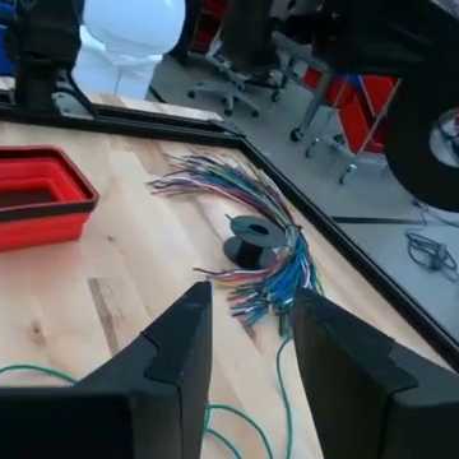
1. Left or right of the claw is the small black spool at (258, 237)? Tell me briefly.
Going by the photo, right.
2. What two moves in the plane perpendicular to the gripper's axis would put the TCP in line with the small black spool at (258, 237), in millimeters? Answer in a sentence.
Go 36 mm to the right and 117 mm down.
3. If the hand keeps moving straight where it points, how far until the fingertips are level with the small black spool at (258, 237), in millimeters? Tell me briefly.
Approximately 343 mm.
